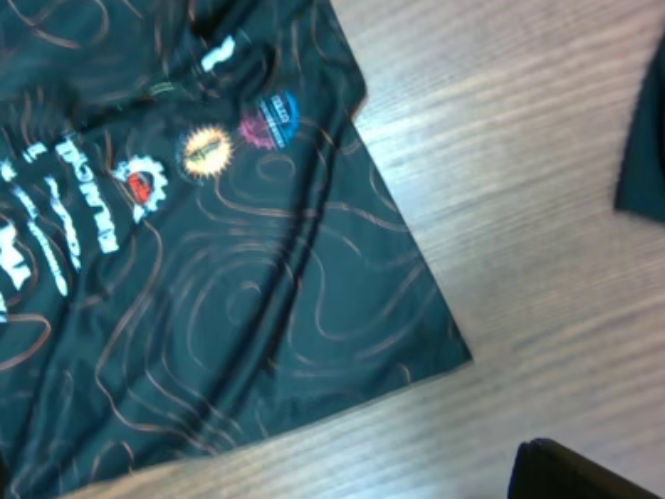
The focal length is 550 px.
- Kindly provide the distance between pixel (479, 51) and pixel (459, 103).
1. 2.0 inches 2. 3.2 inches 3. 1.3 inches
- 3.
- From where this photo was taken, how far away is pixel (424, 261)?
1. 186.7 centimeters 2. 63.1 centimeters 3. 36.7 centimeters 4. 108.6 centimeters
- 3.
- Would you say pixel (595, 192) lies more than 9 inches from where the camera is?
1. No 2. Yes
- 2.
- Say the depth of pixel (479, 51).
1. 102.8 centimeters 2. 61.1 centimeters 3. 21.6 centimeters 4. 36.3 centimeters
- 4.
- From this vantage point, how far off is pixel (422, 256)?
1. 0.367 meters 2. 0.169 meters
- 1.
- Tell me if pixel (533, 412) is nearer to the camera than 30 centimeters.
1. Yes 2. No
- 2.
